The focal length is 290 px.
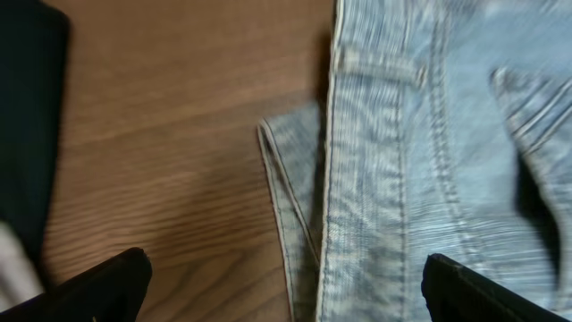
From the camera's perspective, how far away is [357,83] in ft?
0.594

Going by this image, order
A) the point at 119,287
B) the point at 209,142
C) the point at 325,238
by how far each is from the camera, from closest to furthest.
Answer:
the point at 119,287
the point at 325,238
the point at 209,142

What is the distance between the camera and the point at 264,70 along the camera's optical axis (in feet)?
0.623

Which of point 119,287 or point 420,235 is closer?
point 119,287

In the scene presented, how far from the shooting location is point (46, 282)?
0.174 meters

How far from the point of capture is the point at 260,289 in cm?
17.4

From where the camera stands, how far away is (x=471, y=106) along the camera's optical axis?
186 millimetres

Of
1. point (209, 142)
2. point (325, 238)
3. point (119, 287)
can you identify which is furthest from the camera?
point (209, 142)

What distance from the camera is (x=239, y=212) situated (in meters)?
0.179

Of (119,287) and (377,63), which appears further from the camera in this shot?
(377,63)

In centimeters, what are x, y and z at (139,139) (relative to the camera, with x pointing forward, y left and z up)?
(18.5, 9.4, 1.5)

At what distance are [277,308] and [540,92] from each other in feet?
0.708

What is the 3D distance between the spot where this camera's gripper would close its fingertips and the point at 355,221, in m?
0.085

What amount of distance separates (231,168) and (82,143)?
98mm

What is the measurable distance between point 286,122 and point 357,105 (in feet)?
0.148

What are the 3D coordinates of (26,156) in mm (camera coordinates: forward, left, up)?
(174, 158, 3)

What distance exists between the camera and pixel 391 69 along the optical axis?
0.184 metres

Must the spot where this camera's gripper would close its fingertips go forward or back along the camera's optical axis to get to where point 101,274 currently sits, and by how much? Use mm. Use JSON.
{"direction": "back", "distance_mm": 23}

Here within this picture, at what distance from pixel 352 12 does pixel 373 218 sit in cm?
13.1

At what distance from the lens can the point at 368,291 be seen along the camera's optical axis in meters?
0.169

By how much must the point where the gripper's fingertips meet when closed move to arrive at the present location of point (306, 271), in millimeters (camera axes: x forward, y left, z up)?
(80, -12, -32)

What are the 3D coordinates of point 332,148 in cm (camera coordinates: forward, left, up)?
(17.3, -2.7, 0.8)

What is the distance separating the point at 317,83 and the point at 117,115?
0.132 m

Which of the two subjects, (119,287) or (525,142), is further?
(525,142)

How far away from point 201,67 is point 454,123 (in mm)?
168

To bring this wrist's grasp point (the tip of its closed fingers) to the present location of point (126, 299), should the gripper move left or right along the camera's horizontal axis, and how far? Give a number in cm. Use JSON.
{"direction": "left", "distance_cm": 4.6}

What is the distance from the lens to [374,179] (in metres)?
0.175
